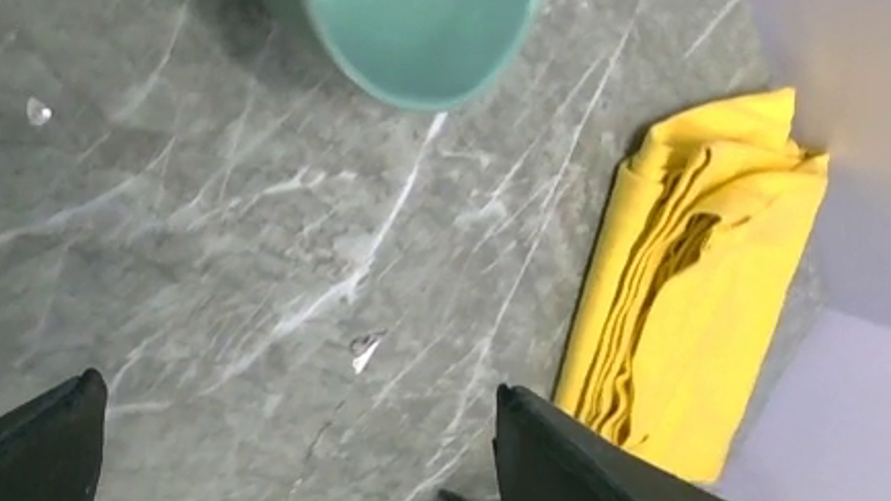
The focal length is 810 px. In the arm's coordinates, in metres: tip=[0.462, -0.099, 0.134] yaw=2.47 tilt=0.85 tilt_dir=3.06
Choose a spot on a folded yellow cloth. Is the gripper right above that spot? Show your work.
Folded yellow cloth: pixel (692, 288)
Where the gripper would land: (30, 231)
Error right in the image ≈ 0.366 m
Error up in the image ≈ -0.115 m
Image right, in the arm's axes = (cos(yaw), sin(yaw)) = (cos(2.47), sin(2.47)) = (-0.783, 0.622)
Image up, in the arm's axes = (-sin(yaw), cos(yaw)) = (-0.622, -0.783)
Move = error right * image right + error up * image up = 0.366 * (-0.783, 0.622) + (-0.115) * (-0.622, -0.783) = (-0.215, 0.318) m
Target = tip + move = (0.462, -0.099) + (-0.215, 0.318) = (0.247, 0.219) m
Distance to move = sqrt((-0.215)^2 + 0.318^2) = 0.384 m
Lined up (within 0.02 m)? 0.384 >= 0.02, so no
